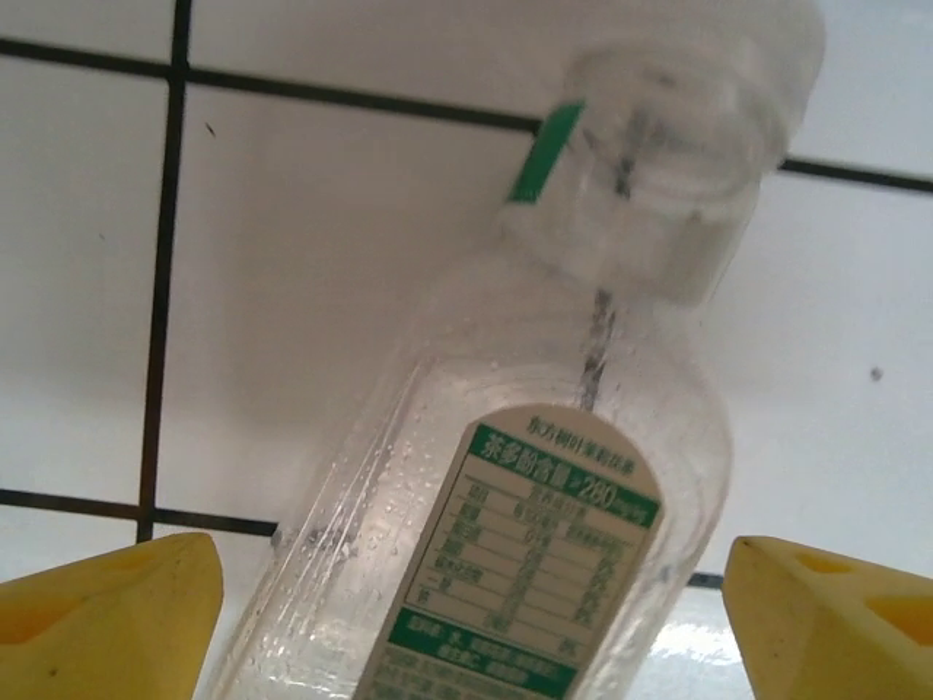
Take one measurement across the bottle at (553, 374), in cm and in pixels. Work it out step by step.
Actual size ≈ 8.2 cm
Endpoints: (425, 303), (727, 470)
Apparent size = √((727 - 425)² + (470 - 303)²) = 345 px
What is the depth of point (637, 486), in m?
0.078
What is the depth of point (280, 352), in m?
0.132
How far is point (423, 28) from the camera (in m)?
0.123
